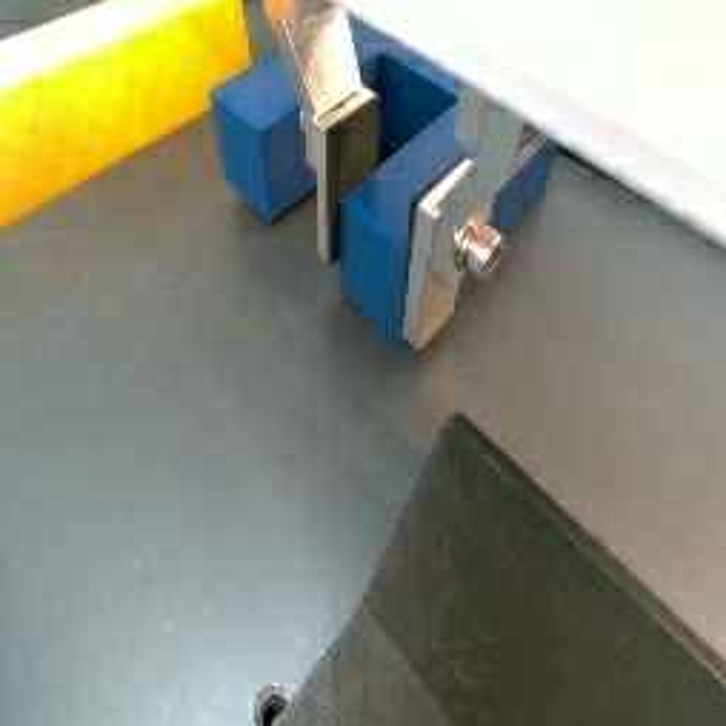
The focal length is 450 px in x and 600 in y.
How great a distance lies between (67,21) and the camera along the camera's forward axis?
0.197 m

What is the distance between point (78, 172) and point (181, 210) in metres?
0.053

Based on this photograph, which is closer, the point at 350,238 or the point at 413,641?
the point at 413,641

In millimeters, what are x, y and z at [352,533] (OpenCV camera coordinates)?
(-3, 34, 120)

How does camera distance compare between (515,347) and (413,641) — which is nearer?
(413,641)

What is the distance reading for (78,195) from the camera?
0.196 metres

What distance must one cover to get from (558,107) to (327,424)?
9.1cm

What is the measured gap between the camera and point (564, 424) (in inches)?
5.37

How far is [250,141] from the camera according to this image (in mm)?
176

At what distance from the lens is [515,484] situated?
0.085 m

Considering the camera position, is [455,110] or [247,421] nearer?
[247,421]

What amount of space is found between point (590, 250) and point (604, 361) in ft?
0.144

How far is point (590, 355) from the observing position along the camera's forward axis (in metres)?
0.149

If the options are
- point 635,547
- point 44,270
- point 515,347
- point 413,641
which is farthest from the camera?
point 44,270

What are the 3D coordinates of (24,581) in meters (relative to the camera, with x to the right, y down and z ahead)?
(-0.088, 0.043, 0.113)

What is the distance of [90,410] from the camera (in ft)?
0.457

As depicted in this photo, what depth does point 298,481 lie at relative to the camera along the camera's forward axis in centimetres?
12.7

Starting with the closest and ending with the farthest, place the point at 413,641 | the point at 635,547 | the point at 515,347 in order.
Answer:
the point at 413,641 < the point at 635,547 < the point at 515,347

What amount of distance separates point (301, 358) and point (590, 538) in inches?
3.74

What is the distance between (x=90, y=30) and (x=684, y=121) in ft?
0.744

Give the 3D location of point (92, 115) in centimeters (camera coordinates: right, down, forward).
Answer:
(-11.9, -8.2, 19.3)

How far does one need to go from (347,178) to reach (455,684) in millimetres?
115

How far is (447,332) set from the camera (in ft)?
0.508
